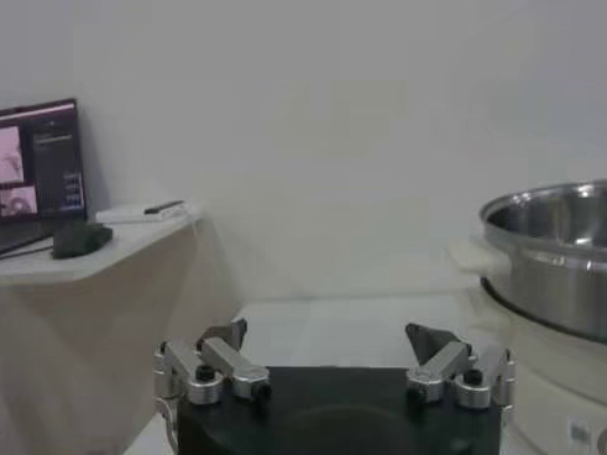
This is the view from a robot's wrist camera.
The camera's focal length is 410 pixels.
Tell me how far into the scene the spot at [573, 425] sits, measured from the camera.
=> I'd estimate 33.7 cm.
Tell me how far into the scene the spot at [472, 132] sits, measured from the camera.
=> I'd estimate 67.4 cm.
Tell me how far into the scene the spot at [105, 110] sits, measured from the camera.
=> I'd estimate 84.1 cm.
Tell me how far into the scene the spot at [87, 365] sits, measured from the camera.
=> I'd estimate 99.3 cm.
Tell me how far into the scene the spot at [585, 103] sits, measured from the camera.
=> I'd estimate 62.1 cm.
